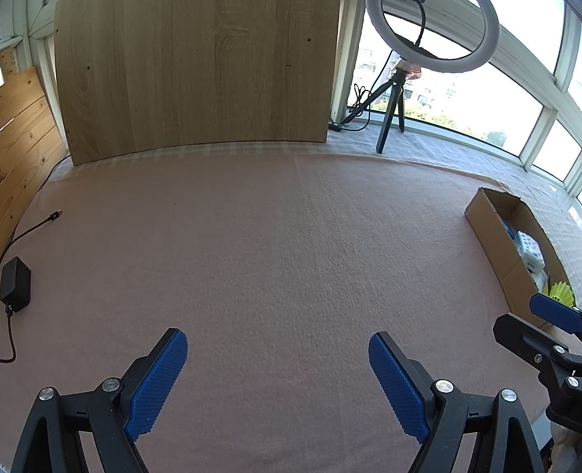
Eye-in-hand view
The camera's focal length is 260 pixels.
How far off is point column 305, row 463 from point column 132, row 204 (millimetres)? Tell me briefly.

The distance of point column 132, row 204 from point column 305, row 463 is about 394 mm.

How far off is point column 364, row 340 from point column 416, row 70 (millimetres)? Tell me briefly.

The distance of point column 416, row 70 from point column 364, row 340 is about 512 mm.

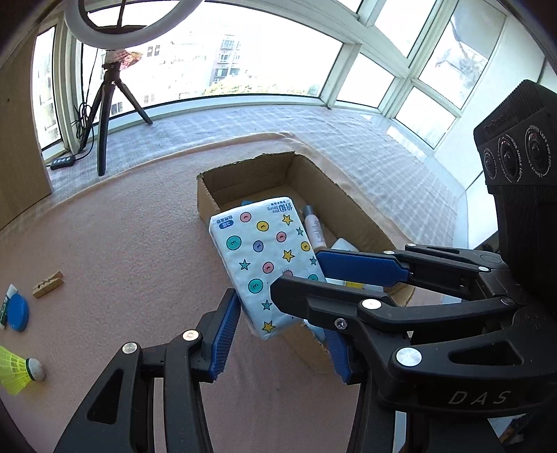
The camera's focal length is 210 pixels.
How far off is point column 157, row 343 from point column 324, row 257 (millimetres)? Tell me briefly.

The distance of point column 324, row 257 from point column 157, row 343 is about 180 mm.

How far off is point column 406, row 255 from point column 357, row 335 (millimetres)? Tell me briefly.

The distance of point column 357, row 335 from point column 406, row 255 is about 69 mm.

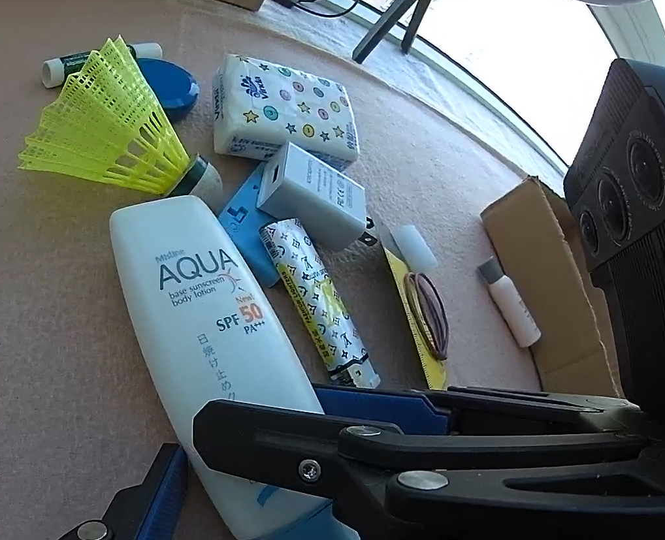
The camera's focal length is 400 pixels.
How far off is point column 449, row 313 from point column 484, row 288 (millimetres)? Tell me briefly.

The distance of point column 484, row 288 from point column 449, row 313 is about 64 mm.

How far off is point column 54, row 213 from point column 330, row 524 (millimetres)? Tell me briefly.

The distance of point column 330, row 524 from point column 54, row 213 is about 149 mm.

